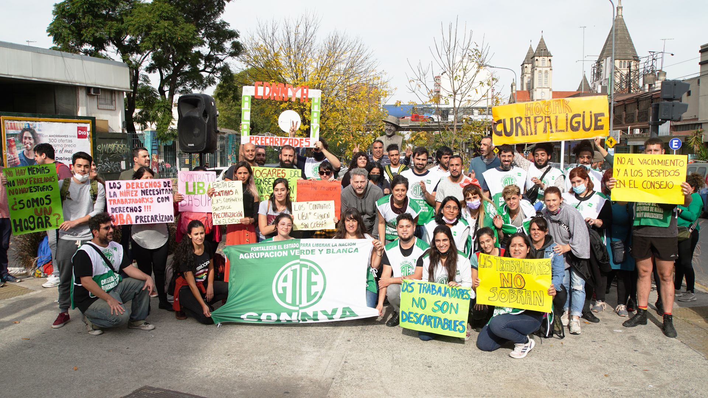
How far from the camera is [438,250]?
5480mm

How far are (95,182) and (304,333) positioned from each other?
3349 millimetres

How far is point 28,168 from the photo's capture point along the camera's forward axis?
634cm

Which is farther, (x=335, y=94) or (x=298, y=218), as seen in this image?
(x=335, y=94)

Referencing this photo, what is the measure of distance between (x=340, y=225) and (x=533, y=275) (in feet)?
7.55

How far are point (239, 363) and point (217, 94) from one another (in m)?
33.0

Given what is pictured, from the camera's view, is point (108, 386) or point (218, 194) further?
point (218, 194)

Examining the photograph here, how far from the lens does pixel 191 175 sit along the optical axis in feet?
22.9

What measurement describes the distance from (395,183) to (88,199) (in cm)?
387

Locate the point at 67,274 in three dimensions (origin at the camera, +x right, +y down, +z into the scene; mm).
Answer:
(-3298, 873, 5910)

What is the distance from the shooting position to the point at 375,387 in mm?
4293

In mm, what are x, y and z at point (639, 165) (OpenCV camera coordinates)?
(3217, -380, 5773)

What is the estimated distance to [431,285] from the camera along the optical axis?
5359mm

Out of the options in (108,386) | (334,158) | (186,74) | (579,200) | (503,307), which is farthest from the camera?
(186,74)

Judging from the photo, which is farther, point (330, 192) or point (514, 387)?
point (330, 192)

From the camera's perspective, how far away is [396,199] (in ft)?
20.9

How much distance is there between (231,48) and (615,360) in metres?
31.0

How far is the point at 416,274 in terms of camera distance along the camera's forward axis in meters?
5.58

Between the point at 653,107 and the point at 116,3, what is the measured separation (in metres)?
28.7

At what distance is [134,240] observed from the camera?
6363 millimetres

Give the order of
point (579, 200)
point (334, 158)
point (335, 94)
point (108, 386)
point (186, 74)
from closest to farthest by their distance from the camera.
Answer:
point (108, 386) < point (579, 200) < point (334, 158) < point (335, 94) < point (186, 74)

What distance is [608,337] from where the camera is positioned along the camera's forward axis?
18.2 feet

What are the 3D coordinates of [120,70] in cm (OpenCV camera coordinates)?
(-1022, -559, 2241)
